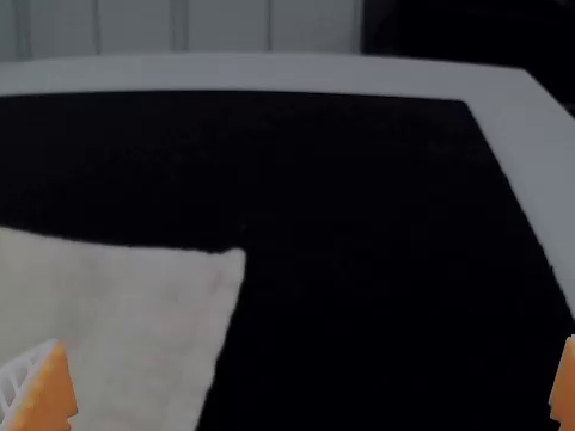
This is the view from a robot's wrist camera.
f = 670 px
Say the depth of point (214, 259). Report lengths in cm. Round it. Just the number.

49

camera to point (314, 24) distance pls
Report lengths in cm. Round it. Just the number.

335

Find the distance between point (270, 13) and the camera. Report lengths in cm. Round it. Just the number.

334

